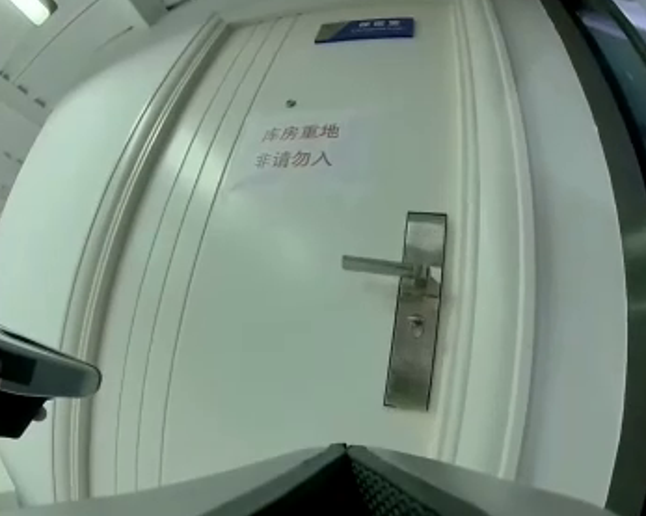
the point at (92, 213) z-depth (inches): 28.6
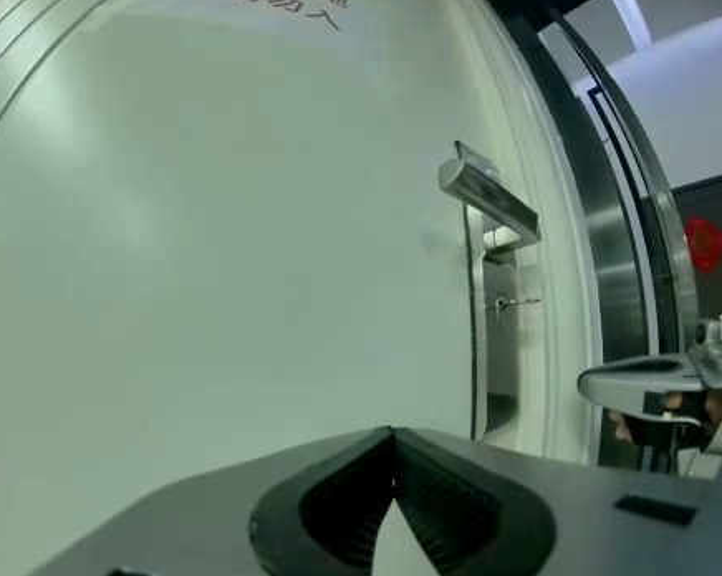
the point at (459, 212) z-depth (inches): 9.6
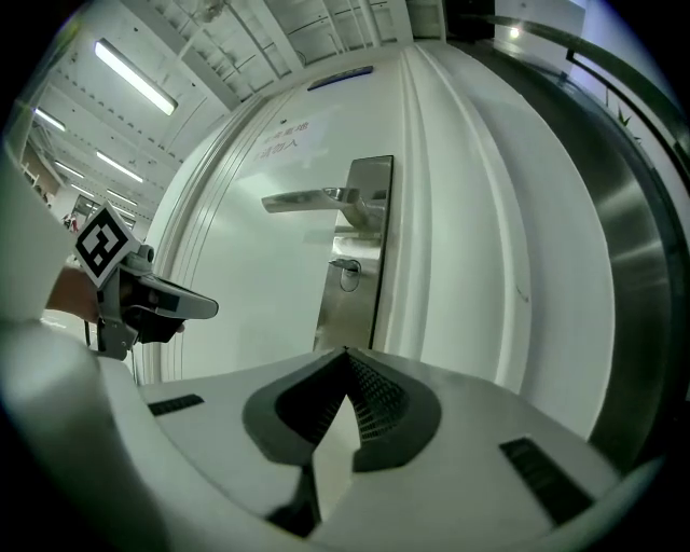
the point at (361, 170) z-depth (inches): 9.7
